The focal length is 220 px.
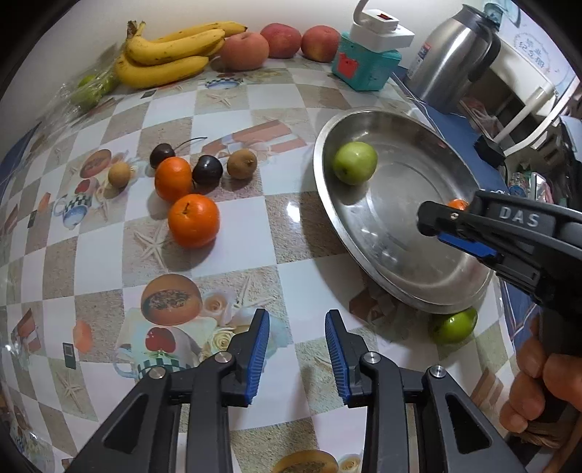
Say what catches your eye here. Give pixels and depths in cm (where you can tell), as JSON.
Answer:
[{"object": "power strip", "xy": [381, 38]}, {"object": "steel kettle", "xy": [455, 58]}, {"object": "bagged green fruit", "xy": [89, 87]}, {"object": "bowl", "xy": [320, 160], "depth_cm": 16.9}]

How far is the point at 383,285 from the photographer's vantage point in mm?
149

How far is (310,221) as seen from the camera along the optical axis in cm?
18.8

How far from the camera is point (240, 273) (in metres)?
0.17

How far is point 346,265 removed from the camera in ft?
0.60

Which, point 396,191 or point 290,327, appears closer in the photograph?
point 290,327

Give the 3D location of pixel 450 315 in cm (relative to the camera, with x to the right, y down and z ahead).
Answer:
(13.8, 5.2, 15.9)

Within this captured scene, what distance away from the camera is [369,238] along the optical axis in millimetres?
193

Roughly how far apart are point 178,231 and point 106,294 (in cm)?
9.7

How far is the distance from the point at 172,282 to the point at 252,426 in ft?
0.42

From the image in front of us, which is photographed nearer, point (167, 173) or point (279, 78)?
point (167, 173)

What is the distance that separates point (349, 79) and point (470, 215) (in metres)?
0.29

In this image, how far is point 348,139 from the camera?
8.26 inches

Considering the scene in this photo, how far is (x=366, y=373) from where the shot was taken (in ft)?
0.24

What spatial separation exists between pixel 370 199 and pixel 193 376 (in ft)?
0.67

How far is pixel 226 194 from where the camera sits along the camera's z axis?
0.18m

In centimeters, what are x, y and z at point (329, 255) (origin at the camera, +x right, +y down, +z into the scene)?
(2.9, -0.1, 18.2)

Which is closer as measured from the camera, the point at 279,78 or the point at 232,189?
the point at 232,189
